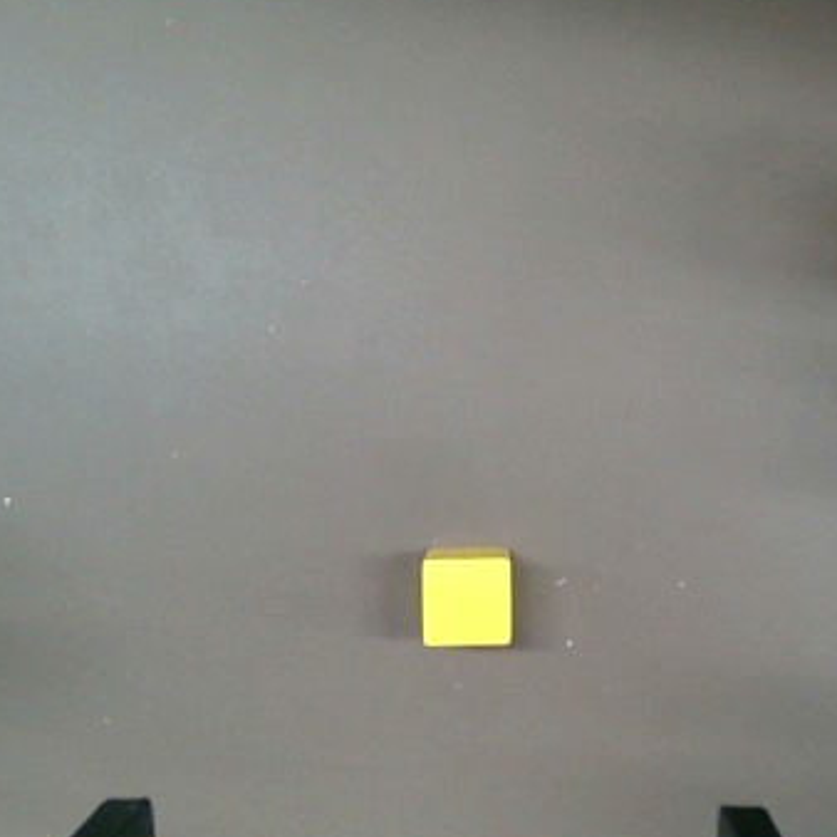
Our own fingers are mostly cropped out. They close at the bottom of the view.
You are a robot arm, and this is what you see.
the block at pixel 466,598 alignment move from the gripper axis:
Left by 0.9 cm; down by 5.0 cm.
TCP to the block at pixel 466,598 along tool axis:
37.5 cm.
